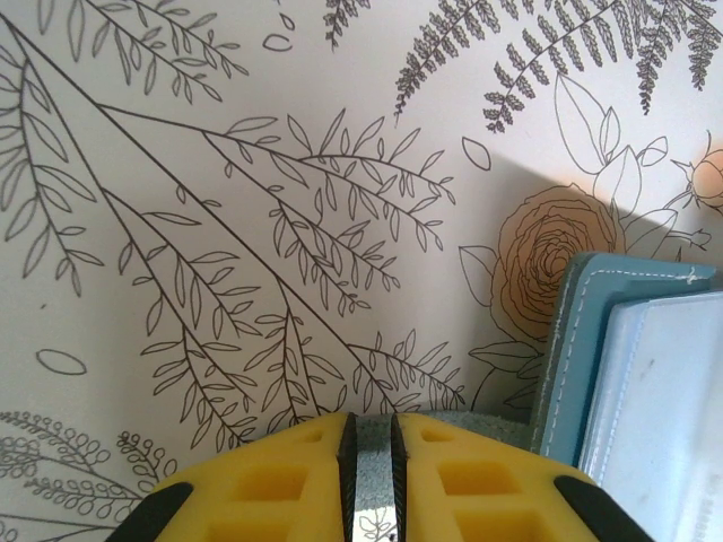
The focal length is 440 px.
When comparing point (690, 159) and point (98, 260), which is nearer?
point (98, 260)

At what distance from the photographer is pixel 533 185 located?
10.2cm

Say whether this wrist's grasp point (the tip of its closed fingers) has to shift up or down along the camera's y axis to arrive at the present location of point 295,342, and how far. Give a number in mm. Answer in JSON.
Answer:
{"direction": "up", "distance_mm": 20}

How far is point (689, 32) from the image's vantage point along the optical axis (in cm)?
11.1

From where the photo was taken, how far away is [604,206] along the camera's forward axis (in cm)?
11.0

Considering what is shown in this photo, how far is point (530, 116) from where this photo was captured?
9.9 cm

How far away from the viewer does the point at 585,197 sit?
0.11m

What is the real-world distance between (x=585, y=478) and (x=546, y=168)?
6.8 cm

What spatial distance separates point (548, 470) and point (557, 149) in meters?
0.07

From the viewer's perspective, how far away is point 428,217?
3.73 inches

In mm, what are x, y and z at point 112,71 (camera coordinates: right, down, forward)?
(-42, -33, 73)

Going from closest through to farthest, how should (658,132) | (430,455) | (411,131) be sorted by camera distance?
1. (430,455)
2. (411,131)
3. (658,132)

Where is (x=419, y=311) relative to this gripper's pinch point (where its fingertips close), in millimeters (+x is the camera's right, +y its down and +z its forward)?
(10, -26, 3)

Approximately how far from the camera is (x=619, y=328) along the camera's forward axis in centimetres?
8.7

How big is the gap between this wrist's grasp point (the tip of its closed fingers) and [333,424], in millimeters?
14

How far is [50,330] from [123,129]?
3.7 cm

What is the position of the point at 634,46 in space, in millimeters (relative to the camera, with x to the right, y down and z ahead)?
(66, -55, 106)

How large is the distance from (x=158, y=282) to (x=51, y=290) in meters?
0.02

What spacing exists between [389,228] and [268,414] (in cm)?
4.6

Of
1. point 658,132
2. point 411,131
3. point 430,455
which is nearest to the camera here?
point 430,455

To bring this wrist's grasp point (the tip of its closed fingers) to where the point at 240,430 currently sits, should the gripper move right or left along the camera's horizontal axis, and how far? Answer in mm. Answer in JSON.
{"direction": "left", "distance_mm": 27}

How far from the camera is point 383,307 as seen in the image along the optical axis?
9.4 centimetres

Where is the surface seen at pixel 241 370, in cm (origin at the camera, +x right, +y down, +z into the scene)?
(-2.4, 1.9, 8.6)

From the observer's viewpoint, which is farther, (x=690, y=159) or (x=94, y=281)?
(x=690, y=159)

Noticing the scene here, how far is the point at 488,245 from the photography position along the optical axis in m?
0.10

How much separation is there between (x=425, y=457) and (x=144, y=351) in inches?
2.10
